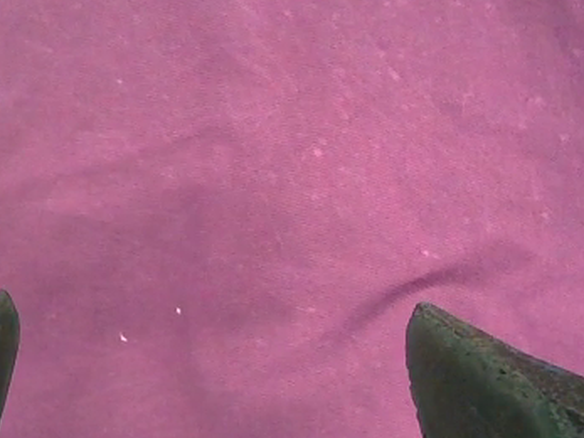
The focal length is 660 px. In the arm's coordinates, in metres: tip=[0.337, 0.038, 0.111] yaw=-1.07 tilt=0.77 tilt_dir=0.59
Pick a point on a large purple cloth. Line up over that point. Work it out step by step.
Large purple cloth: at (229, 95)
Going straight down, the gripper lands at: (233, 259)
Offset right in the picture ~ -0.001 m
Offset up in the picture ~ 0.059 m
Picture right, in the arm's axes = (cos(yaw), sin(yaw)) = (cos(-1.07), sin(-1.07)) = (0.480, -0.877)
Picture up, in the arm's axes = (-sin(yaw), cos(yaw)) = (0.877, 0.480)
Move = offset right * picture right + offset up * picture up = -0.001 * (0.480, -0.877) + 0.059 * (0.877, 0.480) = (0.051, 0.029) m
Target = tip + move = (0.337, 0.038) + (0.051, 0.029) = (0.388, 0.067) m
Distance to move = sqrt(0.051**2 + 0.029**2) = 0.059 m
Lined up before moving (within 0.02 m)? 0.059 >= 0.02, so no
